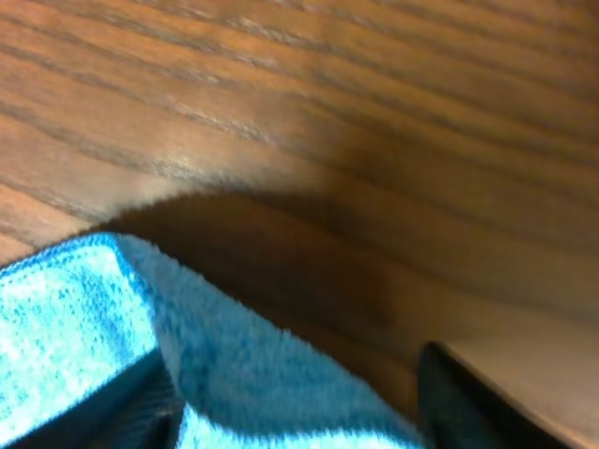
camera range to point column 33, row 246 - 11 cm
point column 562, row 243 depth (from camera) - 10 cm
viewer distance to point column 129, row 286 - 11 cm
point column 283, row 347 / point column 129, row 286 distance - 4 cm
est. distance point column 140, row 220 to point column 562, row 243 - 11 cm
